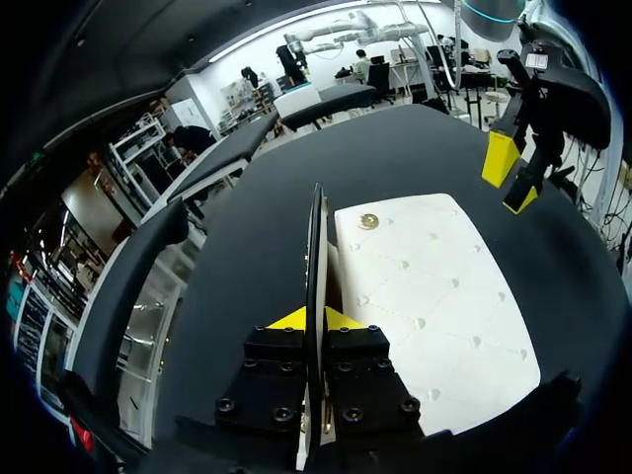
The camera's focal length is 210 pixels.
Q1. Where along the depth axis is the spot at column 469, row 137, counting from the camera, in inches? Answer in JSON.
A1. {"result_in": 13.2}

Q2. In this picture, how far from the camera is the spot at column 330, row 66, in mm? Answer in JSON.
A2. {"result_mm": 3772}

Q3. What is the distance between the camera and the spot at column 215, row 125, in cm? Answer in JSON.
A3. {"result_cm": 452.0}

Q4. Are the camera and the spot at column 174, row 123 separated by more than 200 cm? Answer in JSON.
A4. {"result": true}

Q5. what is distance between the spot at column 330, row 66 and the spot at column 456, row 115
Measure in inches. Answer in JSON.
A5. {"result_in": 151.8}

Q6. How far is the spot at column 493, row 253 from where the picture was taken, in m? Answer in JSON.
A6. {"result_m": 0.171}

